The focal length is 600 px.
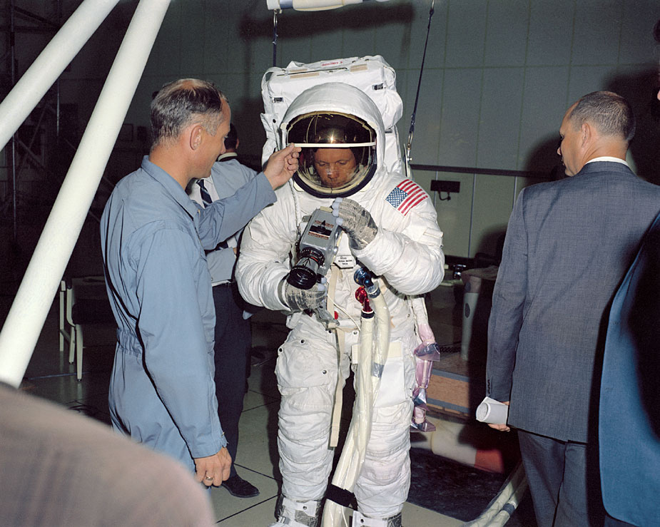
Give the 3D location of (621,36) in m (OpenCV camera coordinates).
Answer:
(3.15, -2.45, 6.46)

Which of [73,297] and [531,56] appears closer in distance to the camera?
[73,297]

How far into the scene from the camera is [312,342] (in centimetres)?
256

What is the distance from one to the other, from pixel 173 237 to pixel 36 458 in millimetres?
1309

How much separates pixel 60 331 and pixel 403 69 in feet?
17.9

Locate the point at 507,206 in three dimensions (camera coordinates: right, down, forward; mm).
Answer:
(2281, -733, 7672)

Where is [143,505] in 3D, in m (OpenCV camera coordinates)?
(-0.13, 0.17, 0.42)

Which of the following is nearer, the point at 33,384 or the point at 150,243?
the point at 150,243

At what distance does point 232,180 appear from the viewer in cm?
308

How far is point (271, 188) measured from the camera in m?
2.43

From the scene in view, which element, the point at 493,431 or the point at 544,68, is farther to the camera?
the point at 544,68

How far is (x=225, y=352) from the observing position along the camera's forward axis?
3.02 meters

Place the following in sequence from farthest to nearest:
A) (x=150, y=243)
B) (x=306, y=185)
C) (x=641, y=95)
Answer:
(x=641, y=95) → (x=306, y=185) → (x=150, y=243)

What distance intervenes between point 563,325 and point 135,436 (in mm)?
1443

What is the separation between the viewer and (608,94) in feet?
7.00

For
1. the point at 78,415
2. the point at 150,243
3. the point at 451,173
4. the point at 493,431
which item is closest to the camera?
the point at 78,415

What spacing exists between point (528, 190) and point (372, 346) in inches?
34.1

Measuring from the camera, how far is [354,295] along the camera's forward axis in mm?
2523

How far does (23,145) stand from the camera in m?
10.5

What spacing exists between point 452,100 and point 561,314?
6358 millimetres

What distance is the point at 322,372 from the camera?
2525mm

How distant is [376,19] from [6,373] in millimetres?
8207

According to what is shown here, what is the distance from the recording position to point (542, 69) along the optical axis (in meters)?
7.08
